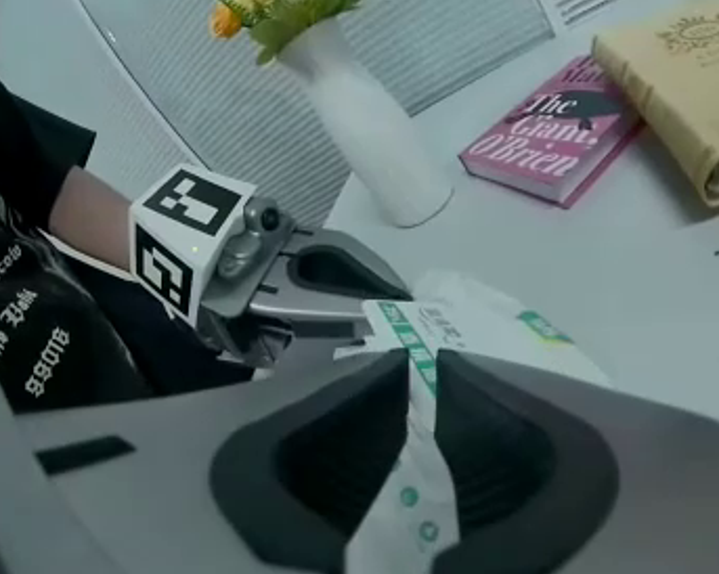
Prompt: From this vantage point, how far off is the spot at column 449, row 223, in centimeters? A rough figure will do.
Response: In this image, the depth of the spot at column 449, row 223 is roughly 32cm.

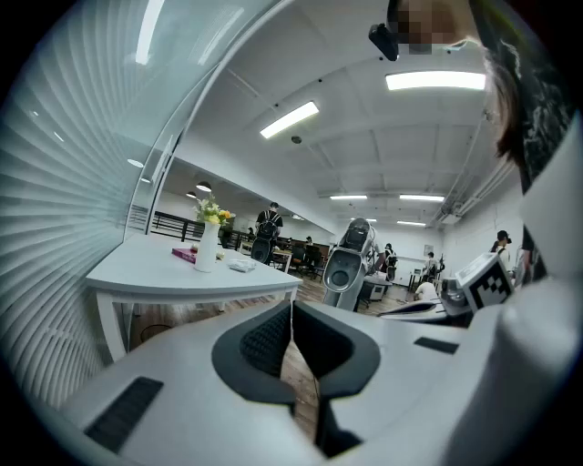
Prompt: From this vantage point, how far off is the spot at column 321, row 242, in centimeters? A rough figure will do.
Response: In this image, the depth of the spot at column 321, row 242 is roughly 543cm.

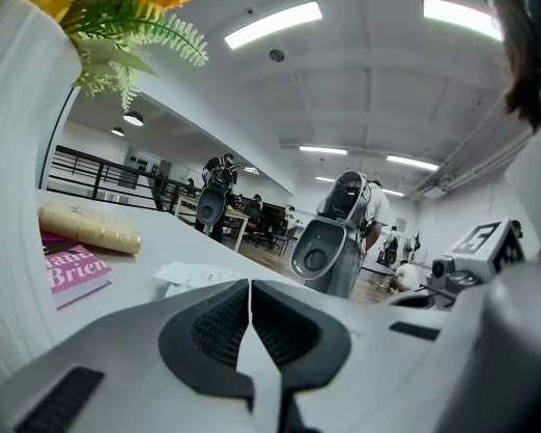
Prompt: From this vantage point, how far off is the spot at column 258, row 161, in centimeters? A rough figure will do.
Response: In this image, the depth of the spot at column 258, row 161 is roughly 440cm.

